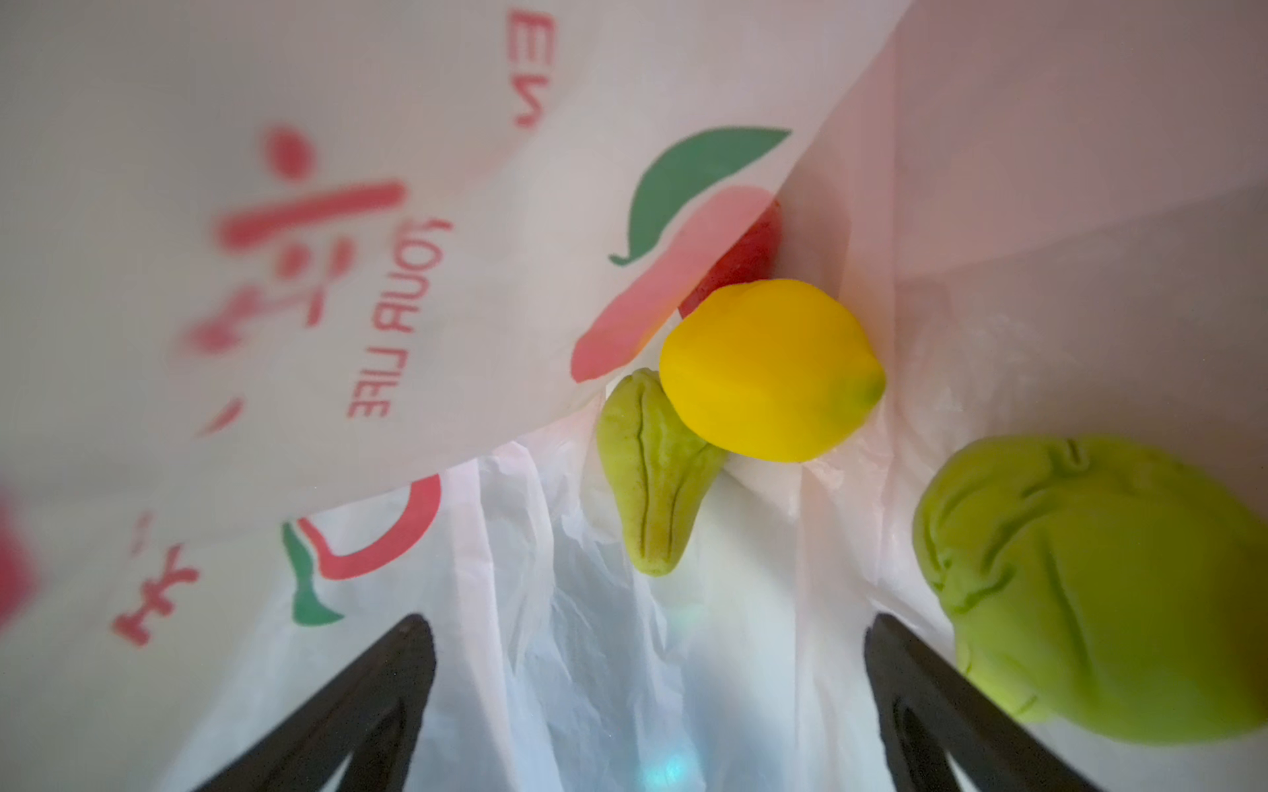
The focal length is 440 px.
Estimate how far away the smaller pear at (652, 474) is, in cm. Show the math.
True size: about 5.5 cm
Endpoints: (597, 449), (703, 498)
Size in the image = sqrt((703 - 597)^2 + (498 - 449)^2) = 117 px
Depth = focal length * true size / size in the image = 440 * 5.5 / 117 = 20.7 cm
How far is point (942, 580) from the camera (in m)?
0.119
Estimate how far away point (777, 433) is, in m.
0.151
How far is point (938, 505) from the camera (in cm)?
12.5
